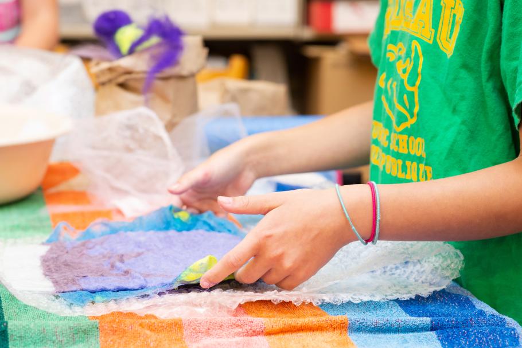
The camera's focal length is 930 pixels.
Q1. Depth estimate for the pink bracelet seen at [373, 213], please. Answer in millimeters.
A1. 833 millimeters

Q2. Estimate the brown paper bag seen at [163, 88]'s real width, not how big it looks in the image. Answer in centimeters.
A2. 15.2 centimeters

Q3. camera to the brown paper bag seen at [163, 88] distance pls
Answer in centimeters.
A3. 127.4 centimeters

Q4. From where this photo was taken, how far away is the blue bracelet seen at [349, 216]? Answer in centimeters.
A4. 83.1 centimeters

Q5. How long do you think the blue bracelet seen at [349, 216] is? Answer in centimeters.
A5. 6.0 centimeters

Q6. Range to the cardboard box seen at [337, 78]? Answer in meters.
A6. 2.587 meters

